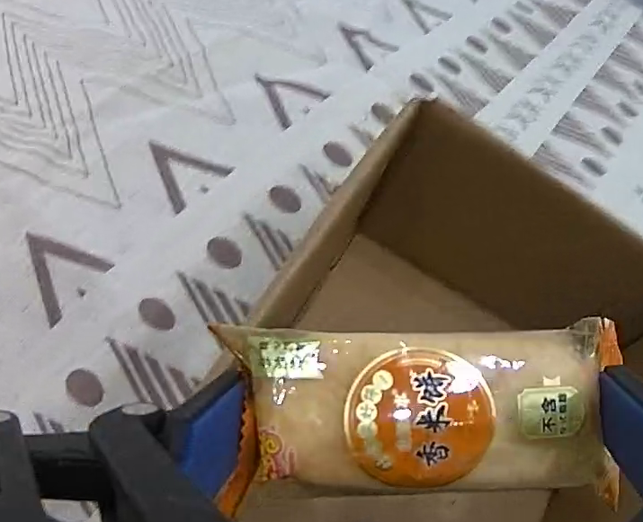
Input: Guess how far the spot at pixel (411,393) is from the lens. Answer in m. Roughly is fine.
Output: 0.13 m
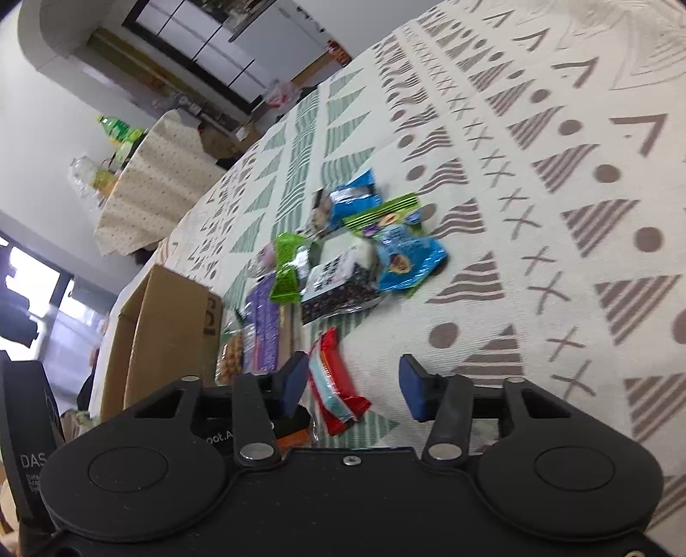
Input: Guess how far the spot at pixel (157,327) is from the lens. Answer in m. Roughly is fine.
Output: 0.27 m
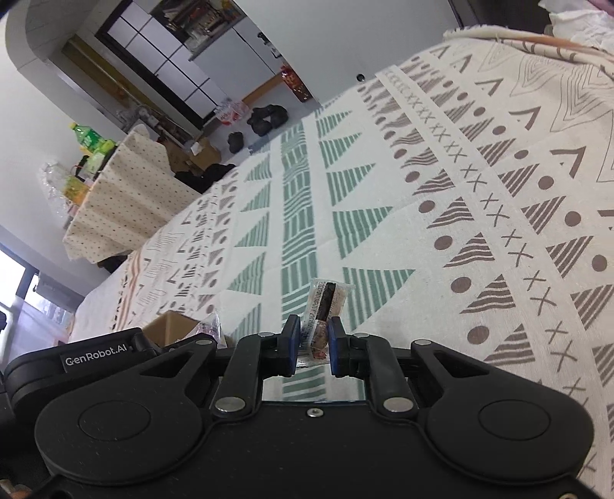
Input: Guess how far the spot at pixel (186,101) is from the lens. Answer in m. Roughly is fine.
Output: 2.72 m
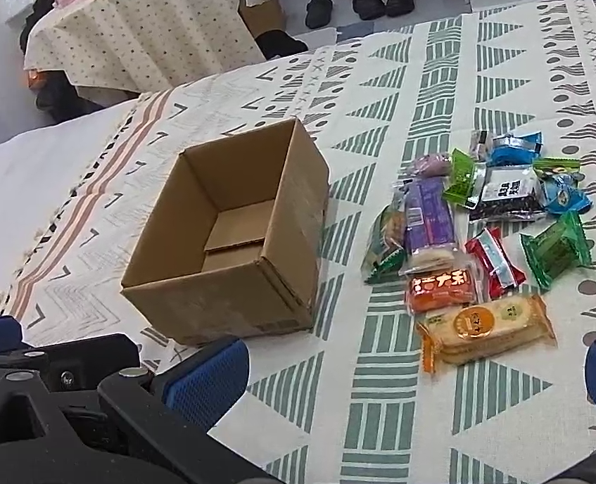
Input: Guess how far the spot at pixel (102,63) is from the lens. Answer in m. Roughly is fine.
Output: 1.14 m
